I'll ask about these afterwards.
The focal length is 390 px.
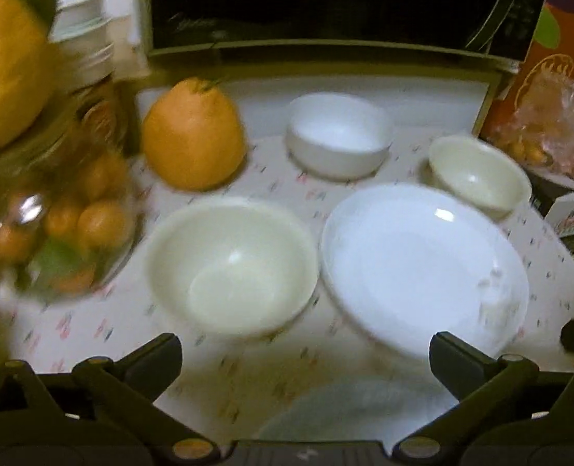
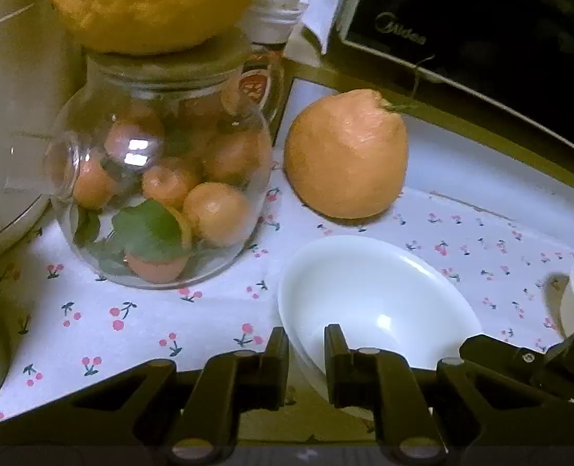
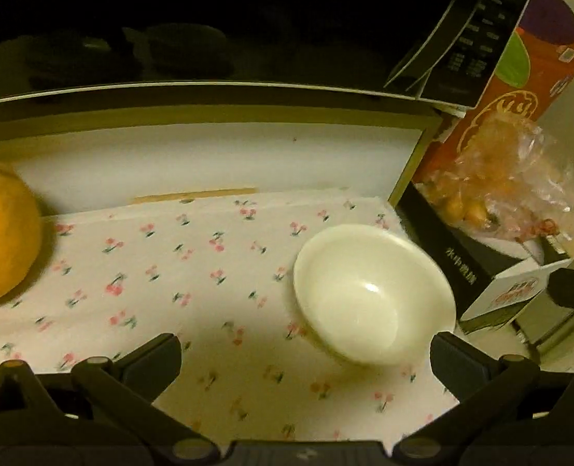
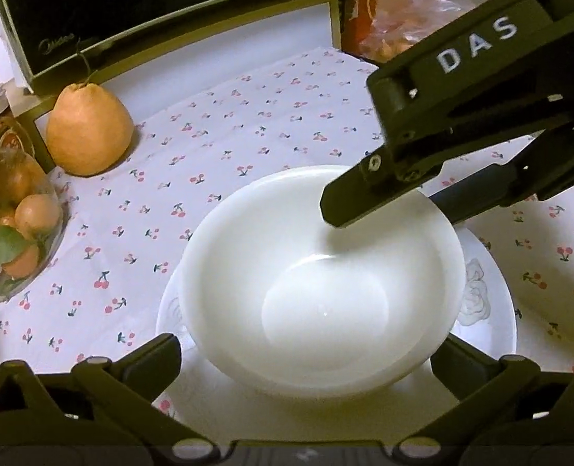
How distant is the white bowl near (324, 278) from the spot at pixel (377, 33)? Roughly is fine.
The actual distance between the spot at pixel (377, 33) and the white bowl near (324, 278) is close to 0.68 m.
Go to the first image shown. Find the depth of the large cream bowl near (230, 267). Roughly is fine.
Measured from the camera, the large cream bowl near (230, 267) is 0.30 m away.
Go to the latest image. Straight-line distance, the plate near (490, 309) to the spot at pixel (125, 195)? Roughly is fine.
Straight-line distance, the plate near (490, 309) to the spot at pixel (125, 195): 0.32 m.
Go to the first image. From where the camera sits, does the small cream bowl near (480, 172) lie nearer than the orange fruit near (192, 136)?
no
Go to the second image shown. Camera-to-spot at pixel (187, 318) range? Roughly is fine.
The camera depth at the spot at pixel (187, 318) is 0.21 m.
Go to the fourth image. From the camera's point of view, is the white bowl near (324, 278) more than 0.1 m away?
yes
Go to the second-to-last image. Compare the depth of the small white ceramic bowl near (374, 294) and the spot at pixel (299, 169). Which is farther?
Comparing how far the small white ceramic bowl near (374, 294) and the spot at pixel (299, 169) are from the camera, the farther is the spot at pixel (299, 169).
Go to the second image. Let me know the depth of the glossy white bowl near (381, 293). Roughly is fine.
In camera coordinates, the glossy white bowl near (381, 293) has a depth of 0.23 m.
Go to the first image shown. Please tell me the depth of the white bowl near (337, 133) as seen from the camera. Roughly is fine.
The white bowl near (337, 133) is at a depth of 0.42 m.
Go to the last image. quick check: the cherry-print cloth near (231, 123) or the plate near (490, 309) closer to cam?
When the cherry-print cloth near (231, 123) and the plate near (490, 309) are compared by distance to the camera, the closer is the plate.
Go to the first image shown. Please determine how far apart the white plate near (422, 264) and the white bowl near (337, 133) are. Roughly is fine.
distance from the white plate near (422, 264) to the white bowl near (337, 133) is roughly 0.18 m
